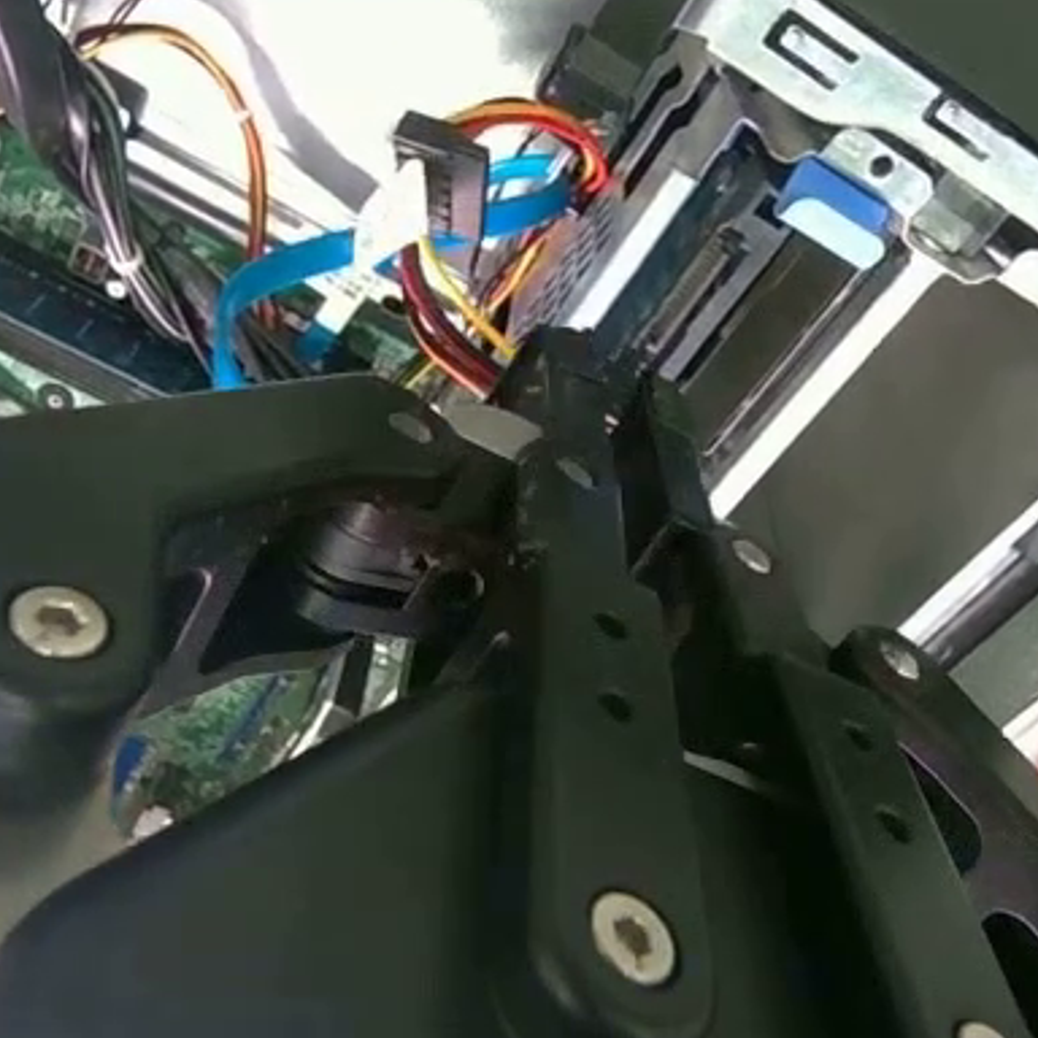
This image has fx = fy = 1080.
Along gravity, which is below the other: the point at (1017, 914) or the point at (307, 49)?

the point at (307, 49)

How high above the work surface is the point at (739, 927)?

around 26.9 cm

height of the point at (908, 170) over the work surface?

around 16.2 cm

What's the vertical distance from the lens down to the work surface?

around 31.7 cm

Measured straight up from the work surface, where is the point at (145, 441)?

around 24.0 cm

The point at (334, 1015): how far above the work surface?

around 28.3 cm

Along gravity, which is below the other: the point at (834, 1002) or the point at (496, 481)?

the point at (496, 481)

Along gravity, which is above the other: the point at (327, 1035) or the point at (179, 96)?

the point at (327, 1035)

